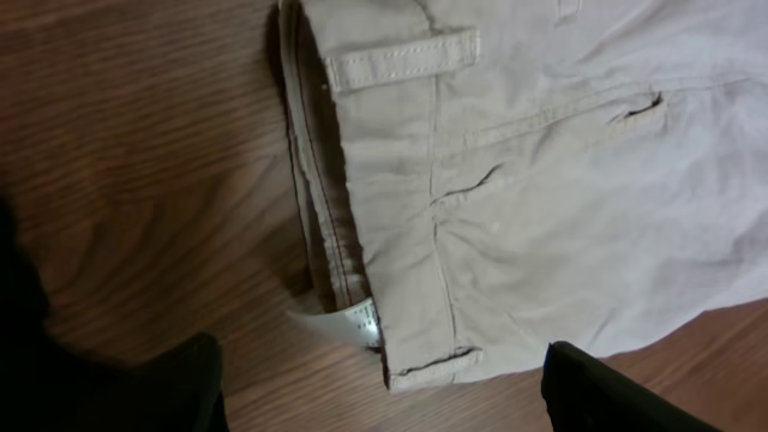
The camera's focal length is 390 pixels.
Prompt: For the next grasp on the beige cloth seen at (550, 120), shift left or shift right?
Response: right

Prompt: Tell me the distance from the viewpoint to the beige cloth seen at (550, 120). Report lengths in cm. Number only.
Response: 20.5

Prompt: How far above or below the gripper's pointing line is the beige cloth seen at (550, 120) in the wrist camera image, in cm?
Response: up 2.8

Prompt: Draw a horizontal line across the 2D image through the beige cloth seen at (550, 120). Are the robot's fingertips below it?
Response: yes

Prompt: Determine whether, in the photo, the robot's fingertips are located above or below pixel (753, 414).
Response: above

